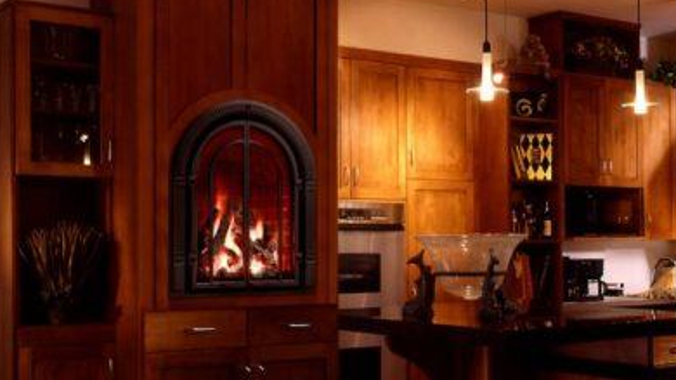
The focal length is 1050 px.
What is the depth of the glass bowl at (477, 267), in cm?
385.2
